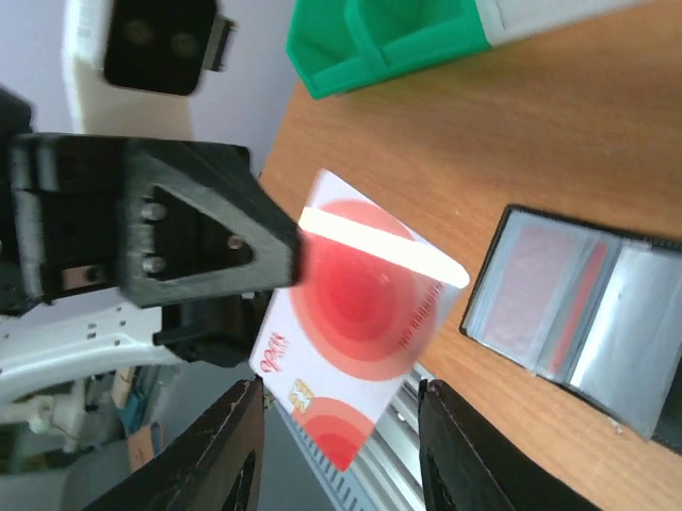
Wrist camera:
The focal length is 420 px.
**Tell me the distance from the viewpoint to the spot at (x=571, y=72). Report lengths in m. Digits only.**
0.291

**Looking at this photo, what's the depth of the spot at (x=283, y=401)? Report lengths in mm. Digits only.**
151

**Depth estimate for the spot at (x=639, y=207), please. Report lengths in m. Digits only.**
0.245

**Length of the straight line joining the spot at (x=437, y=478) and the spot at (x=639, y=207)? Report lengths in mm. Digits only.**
239

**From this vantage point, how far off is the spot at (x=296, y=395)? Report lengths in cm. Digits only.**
14.5

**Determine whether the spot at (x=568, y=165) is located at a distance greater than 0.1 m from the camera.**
Yep.

